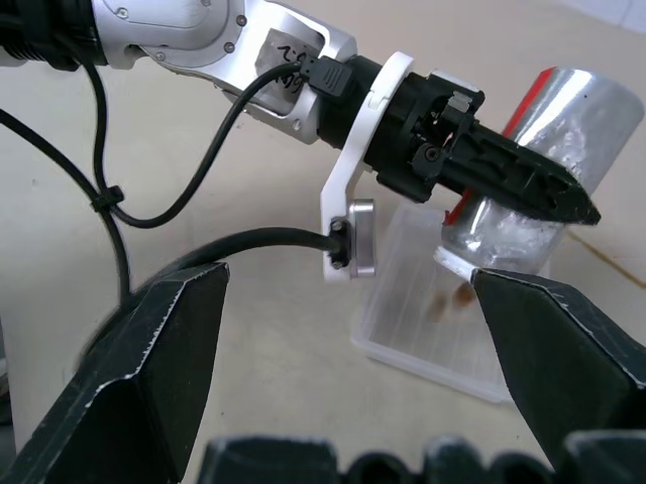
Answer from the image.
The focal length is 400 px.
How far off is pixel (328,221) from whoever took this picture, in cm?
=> 18.0
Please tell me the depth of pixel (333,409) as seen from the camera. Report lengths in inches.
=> 9.2
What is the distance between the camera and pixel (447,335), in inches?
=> 10.2
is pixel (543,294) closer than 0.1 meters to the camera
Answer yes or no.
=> Yes
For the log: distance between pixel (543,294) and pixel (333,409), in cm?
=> 18.4
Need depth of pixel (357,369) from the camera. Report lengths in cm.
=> 24.7
